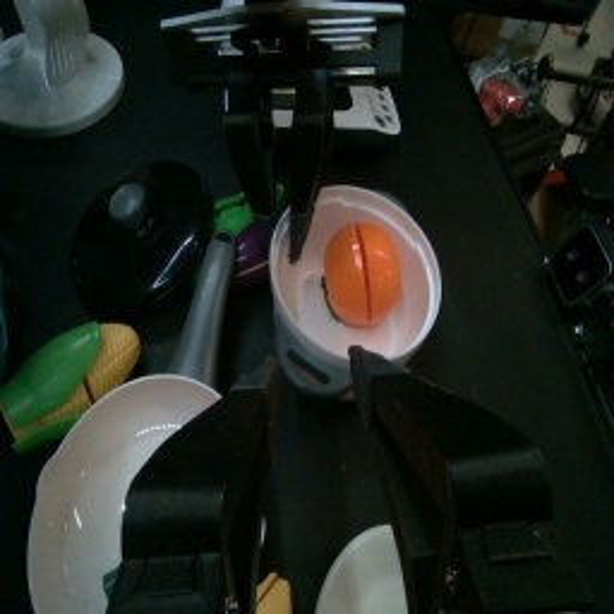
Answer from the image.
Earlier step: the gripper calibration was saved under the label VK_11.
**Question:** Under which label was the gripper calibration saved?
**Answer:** VK_11

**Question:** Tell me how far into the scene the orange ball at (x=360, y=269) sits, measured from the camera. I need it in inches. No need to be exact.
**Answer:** Approx. 11 in

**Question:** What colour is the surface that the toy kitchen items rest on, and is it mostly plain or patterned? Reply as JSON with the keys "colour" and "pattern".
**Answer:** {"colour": "black", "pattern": "plain"}

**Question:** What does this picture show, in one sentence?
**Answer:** Black gripper jaws reach over a dark table with toy cookware and play food, including a round orange item inside a white container.

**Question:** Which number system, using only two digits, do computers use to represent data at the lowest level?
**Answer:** Binary

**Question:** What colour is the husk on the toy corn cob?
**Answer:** Green

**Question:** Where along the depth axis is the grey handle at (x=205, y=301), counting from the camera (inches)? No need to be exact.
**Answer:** Approx. 10 in

